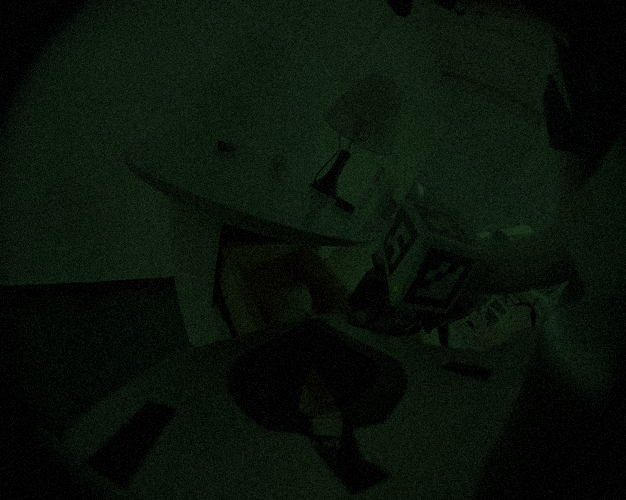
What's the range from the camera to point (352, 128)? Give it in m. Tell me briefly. 0.348 m from the camera.
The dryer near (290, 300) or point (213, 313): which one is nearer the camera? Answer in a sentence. The dryer near (290, 300) is closer.
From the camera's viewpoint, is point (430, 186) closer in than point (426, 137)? no
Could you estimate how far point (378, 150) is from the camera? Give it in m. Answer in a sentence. It's 0.411 m away.
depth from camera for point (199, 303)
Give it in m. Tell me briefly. Approximately 0.297 m.
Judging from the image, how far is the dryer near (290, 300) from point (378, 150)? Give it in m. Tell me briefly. About 0.517 m, straight-line.
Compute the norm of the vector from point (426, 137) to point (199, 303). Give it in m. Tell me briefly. Roughly 2.453 m in a straight line.
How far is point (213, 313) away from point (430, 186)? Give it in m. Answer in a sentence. It comes to 5.689 m.
